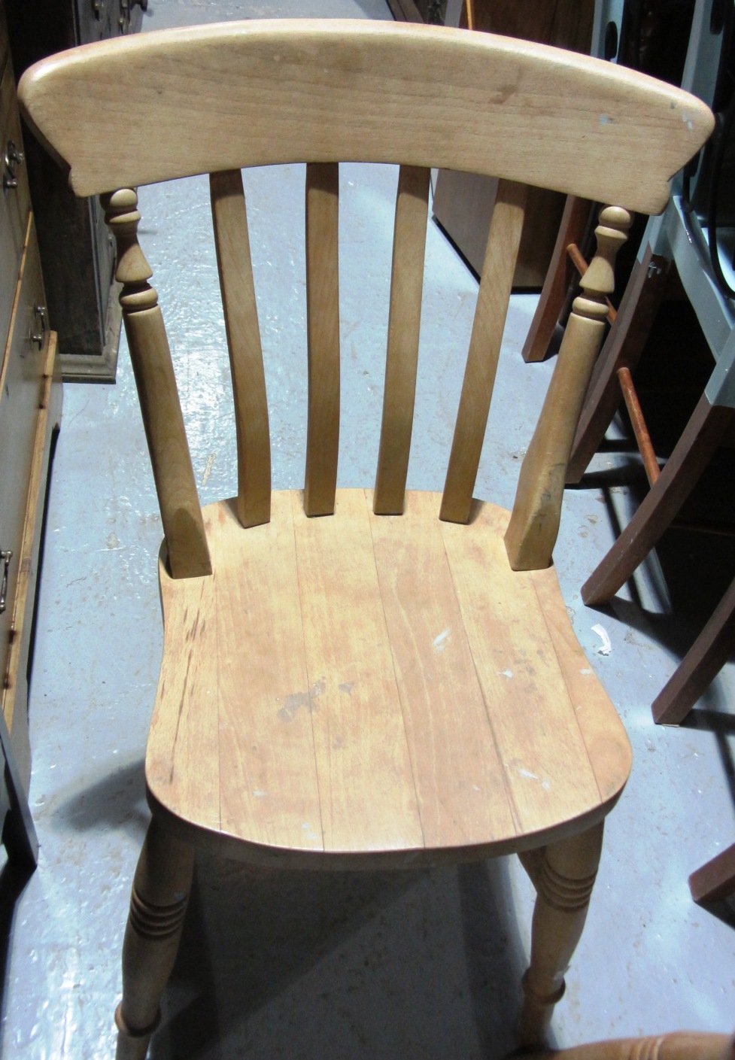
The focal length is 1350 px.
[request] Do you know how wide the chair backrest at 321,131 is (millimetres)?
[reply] 415 millimetres
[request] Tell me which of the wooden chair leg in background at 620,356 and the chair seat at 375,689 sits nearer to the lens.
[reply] the chair seat
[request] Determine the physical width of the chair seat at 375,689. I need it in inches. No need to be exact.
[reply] 13 inches
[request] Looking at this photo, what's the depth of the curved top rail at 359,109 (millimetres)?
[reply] 946 millimetres
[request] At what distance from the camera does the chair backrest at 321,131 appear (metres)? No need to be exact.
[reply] 0.95 metres
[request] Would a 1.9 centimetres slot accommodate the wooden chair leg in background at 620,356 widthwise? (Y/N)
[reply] N
